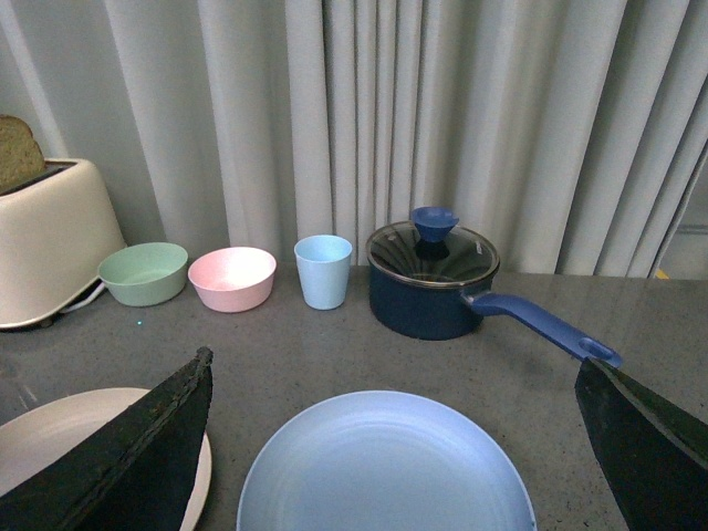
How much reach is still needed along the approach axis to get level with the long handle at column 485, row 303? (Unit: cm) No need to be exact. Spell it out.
thirty-two centimetres
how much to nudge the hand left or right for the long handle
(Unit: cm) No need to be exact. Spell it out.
right by thirteen centimetres
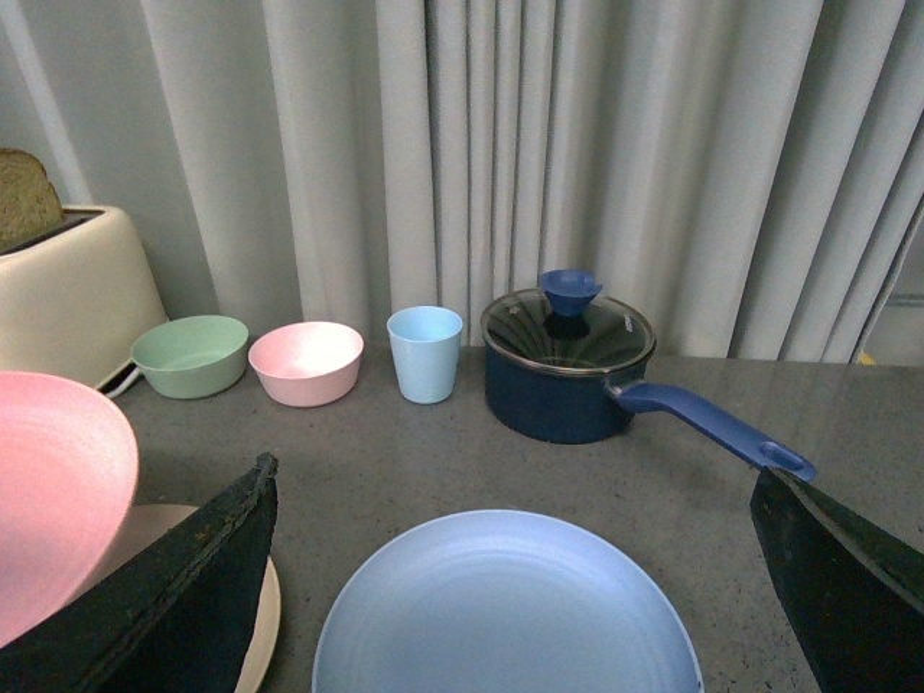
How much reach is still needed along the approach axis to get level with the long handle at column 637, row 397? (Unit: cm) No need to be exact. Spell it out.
thirty-two centimetres
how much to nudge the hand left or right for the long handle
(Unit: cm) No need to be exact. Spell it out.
right by thirteen centimetres
